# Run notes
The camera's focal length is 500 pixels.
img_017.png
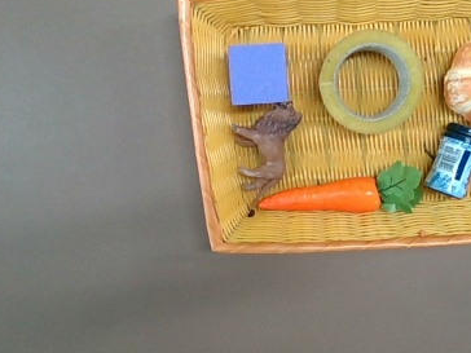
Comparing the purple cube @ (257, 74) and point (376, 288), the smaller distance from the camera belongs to the purple cube @ (257, 74).
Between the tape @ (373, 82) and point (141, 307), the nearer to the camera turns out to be the tape @ (373, 82).
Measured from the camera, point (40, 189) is 65.3 cm away.
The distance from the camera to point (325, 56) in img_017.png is 57.3 cm.
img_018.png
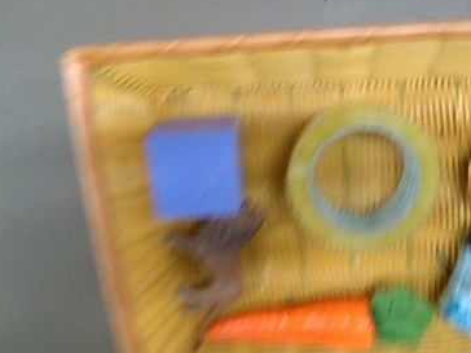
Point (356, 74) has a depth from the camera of 37.0 cm.
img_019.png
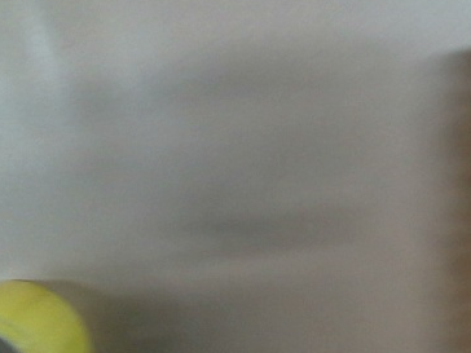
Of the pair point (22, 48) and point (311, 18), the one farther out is point (22, 48).
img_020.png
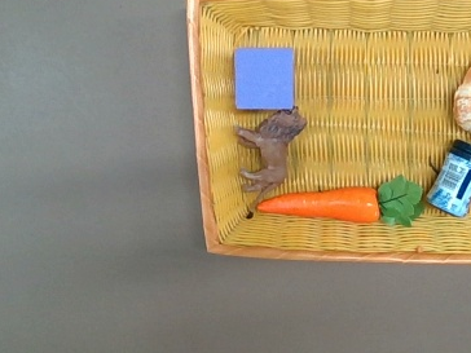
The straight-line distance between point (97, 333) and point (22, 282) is 11.8 cm.
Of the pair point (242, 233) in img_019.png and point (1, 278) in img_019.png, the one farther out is point (1, 278) in img_019.png.
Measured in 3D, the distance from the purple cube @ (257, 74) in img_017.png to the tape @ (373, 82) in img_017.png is 14.5 cm.
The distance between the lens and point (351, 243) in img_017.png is 53.6 cm.
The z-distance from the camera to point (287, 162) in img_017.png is 59.3 cm.
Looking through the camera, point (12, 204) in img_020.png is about 67.5 cm away.
